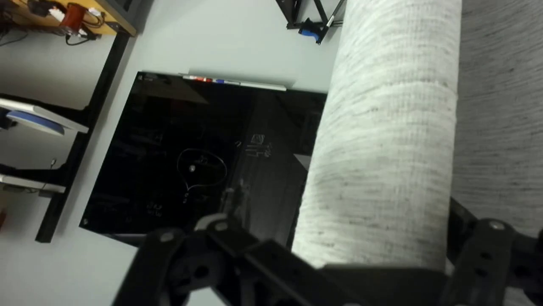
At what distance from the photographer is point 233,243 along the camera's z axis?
105 millimetres

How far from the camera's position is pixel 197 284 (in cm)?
11.4

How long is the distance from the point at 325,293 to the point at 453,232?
82 millimetres

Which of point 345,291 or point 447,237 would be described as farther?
point 447,237

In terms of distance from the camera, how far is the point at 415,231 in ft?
0.412

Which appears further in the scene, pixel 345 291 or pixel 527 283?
pixel 527 283

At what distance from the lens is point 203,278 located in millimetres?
115

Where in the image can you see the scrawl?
[257, 139]

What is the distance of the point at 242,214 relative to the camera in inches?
5.12

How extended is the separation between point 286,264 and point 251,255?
0.011 meters

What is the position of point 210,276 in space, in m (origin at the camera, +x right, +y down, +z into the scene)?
(-0.023, 0.045, 0.116)

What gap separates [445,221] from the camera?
0.127 metres

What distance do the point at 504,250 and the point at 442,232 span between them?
37 millimetres

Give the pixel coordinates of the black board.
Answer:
(144, 123)

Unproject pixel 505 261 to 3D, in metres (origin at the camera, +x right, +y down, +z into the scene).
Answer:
(0.066, 0.030, 0.088)

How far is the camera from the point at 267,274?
0.276 feet

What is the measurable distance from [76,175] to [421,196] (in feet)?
7.146

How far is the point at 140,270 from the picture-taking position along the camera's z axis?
0.092 m
